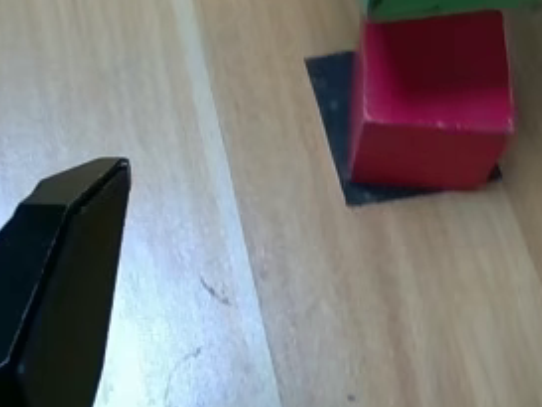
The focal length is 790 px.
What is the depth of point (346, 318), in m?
0.227
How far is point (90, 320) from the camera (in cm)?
10.4
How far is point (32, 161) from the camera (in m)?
0.242
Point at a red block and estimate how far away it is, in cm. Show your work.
Pixel: (435, 112)
Edge pixels: (352, 100), (513, 100)
Span in the image = 513 − 352 = 161 px
Real span ≈ 4.4 cm
Depth = focal length × real span ÷ span in the image = 790 × 4.4 ÷ 161 = 21.6 cm
